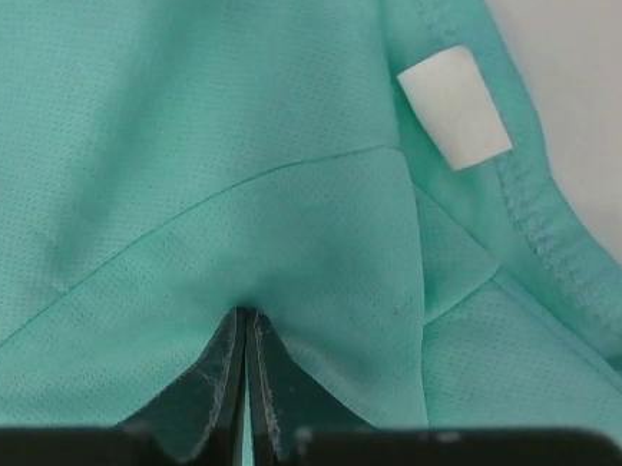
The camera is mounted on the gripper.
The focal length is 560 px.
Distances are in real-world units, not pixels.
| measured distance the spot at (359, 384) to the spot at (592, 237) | 0.068 m. |
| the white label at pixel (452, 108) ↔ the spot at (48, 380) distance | 0.129 m. |
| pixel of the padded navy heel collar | Not visible. |
